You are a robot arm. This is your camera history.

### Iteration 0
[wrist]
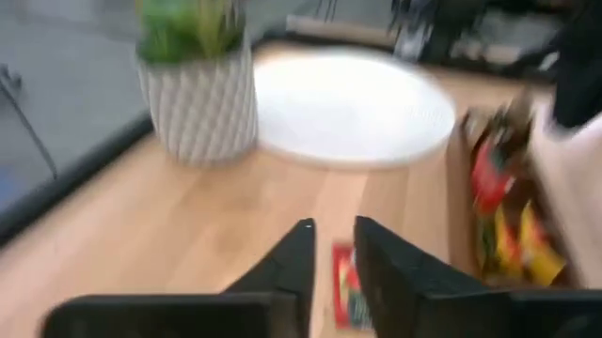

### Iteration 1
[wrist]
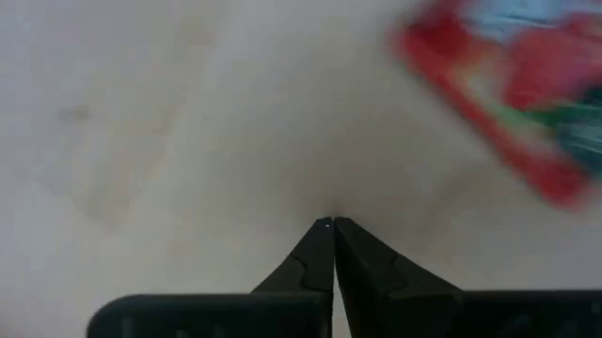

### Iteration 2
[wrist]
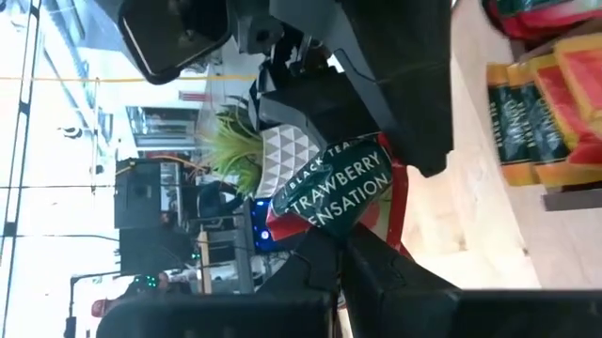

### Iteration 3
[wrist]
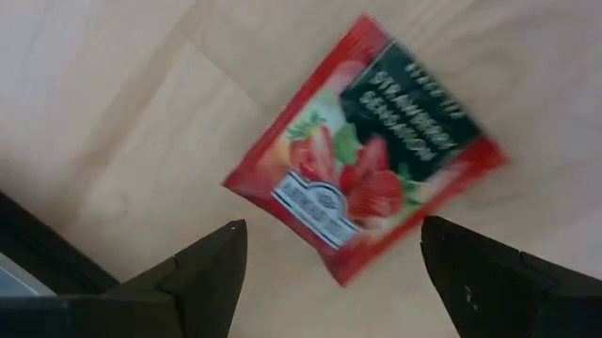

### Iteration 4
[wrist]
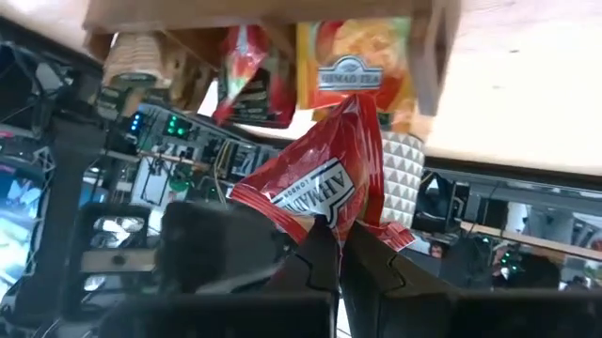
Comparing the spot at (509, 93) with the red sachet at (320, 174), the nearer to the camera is the red sachet at (320, 174).
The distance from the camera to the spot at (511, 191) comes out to 239.2 centimetres.
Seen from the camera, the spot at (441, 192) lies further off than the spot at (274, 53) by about 292.5 centimetres.
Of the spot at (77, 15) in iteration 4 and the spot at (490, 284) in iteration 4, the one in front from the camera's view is the spot at (77, 15) in iteration 4.
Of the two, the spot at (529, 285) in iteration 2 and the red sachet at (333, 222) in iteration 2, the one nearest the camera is the red sachet at (333, 222) in iteration 2.
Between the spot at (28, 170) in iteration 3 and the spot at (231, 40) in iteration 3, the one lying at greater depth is the spot at (28, 170) in iteration 3.
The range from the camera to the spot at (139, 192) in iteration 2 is 264.9 centimetres.
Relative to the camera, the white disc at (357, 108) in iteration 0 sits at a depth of 49.4 centimetres.
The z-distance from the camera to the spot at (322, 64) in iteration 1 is 8.8 centimetres.
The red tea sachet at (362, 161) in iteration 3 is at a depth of 10.9 centimetres.
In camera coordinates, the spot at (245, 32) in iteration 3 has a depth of 10.2 centimetres.
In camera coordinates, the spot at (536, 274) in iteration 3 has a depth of 6.2 centimetres.
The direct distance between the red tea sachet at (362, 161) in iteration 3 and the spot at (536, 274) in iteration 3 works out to 5.9 centimetres.
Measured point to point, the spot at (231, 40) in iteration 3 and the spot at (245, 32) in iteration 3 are 0.6 centimetres apart.
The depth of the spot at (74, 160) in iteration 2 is 307.2 centimetres.
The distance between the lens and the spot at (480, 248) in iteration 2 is 24.2 centimetres.
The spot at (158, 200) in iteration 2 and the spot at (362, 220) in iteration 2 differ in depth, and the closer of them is the spot at (362, 220) in iteration 2.
